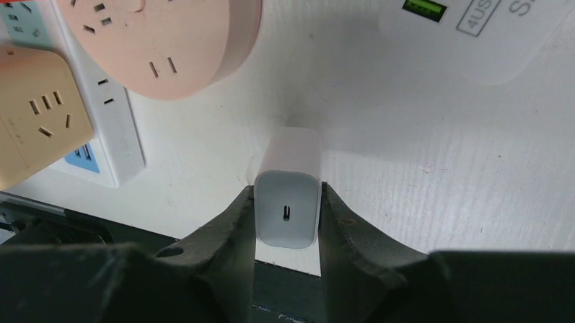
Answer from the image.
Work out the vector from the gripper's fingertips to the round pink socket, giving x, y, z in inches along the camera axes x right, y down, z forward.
-2.1, -2.8, -0.5
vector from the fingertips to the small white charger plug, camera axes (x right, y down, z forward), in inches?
-0.1, 0.5, -0.7
